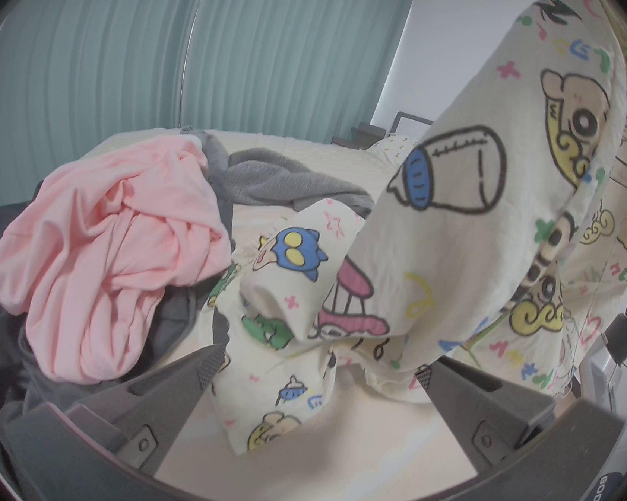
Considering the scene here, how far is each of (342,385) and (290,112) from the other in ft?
5.332

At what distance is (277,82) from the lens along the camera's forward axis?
1062 millimetres

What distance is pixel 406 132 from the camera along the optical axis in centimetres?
138.1

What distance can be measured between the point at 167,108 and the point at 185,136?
1.124 m

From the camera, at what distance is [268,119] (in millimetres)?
1216

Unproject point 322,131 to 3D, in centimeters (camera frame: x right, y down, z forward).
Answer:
(7.8, -103.2, 151.5)

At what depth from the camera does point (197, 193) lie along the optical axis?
147 mm

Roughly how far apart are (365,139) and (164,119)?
1.622 m

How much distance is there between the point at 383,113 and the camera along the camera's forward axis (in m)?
1.532

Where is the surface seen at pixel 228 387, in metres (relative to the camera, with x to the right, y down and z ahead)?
(-0.055, 0.089, 0.103)

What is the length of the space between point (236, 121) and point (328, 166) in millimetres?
931

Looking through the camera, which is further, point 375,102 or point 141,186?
point 375,102

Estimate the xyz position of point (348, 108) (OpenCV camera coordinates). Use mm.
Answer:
(320, -1309, 1526)

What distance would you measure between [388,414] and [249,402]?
10.2 centimetres

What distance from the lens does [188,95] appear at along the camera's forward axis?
837mm

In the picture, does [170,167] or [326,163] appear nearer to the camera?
[170,167]

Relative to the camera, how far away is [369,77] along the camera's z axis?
136.5cm

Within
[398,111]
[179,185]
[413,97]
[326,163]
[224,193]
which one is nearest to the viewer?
[179,185]

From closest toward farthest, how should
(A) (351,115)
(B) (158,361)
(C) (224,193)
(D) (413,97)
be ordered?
1. (B) (158,361)
2. (C) (224,193)
3. (D) (413,97)
4. (A) (351,115)

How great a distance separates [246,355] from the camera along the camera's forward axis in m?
0.117

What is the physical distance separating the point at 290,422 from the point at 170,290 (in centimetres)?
11.7

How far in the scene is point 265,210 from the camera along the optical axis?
30.6cm

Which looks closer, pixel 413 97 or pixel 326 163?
pixel 326 163
